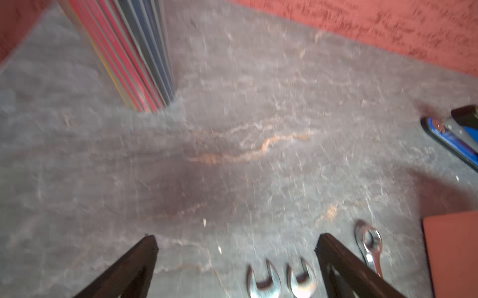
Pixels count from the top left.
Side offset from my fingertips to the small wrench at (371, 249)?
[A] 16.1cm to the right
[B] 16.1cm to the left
A

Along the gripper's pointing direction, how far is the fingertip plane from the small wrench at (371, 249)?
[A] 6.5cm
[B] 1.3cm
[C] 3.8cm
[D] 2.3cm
A

